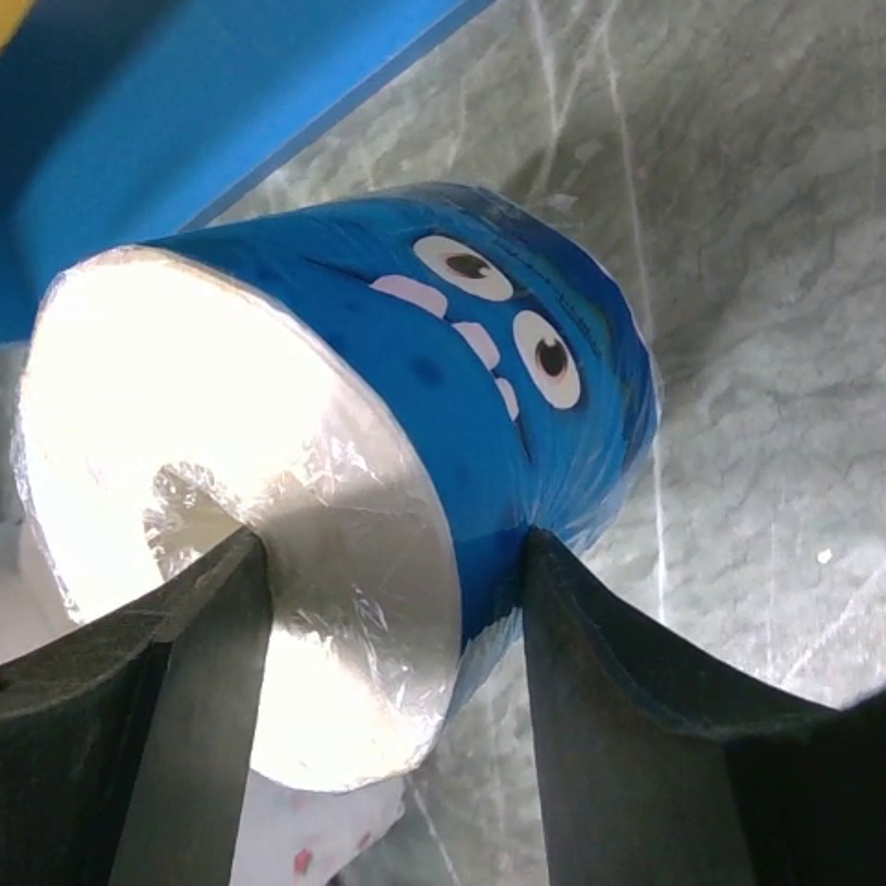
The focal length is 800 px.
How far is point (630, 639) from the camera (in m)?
0.090
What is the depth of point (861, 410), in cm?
21.2
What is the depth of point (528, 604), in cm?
12.5
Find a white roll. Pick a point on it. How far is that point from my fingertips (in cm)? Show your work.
Where the fingertips would meet: at (396, 540), depth ~ 14.9 cm
White roll: at (203, 425), depth ~ 13.5 cm
Ahead = object depth - fingertip depth = 13.5 - 14.9 = -1.4 cm
Right of the fingertips ~ -3.2 cm
Down from the fingertips ~ -2.1 cm
Total distance = sqrt(ahead**2 + right**2 + down**2) = sqrt((-1.4)**2 + (-3.2)**2 + (-2.1)**2) = 4.1 cm
